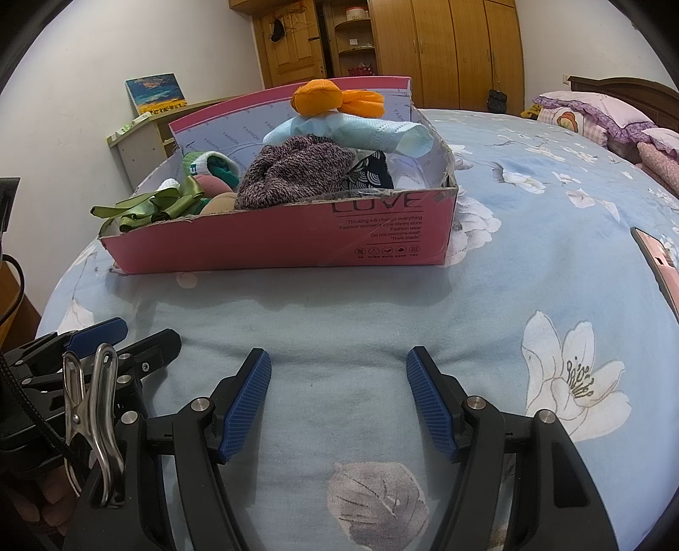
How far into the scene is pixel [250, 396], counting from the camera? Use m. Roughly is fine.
0.09 m

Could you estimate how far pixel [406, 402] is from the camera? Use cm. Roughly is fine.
10 cm

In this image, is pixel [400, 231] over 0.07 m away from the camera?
yep

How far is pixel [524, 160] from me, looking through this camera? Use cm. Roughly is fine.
30 cm

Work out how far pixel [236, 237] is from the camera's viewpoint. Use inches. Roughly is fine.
6 in

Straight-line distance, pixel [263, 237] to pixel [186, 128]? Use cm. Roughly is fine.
23 cm

